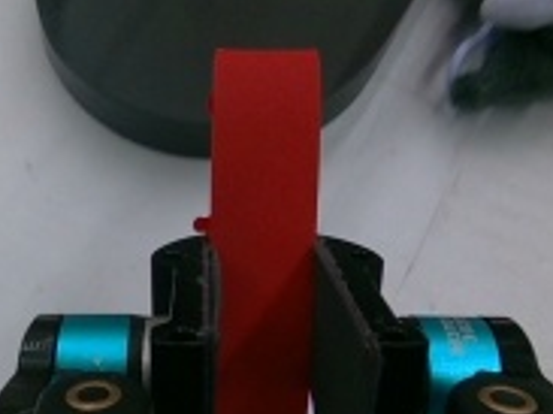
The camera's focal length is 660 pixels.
Q1. How far off is the red strip at [267, 306] from whoever took this picture? In centimeters, please.
A1. Roughly 9.3 cm from the viewpoint.

Q2. How far off is pixel [270, 113] from the red strip at [267, 306]? In centimeters, please.
A2. Approximately 2.7 cm.

Q3. How far is pixel [101, 101] beyond pixel [327, 403] as seen from the camera? In centimeters, please.
A3. by 16.0 cm

Q4. How far from the camera would you say pixel [46, 400] is? In centimeters, please.
A4. Around 6.7 cm.

Q5. How far off is pixel [512, 10] from whoever took this picture? In centimeters, please.
A5. Depth: 25.7 cm.

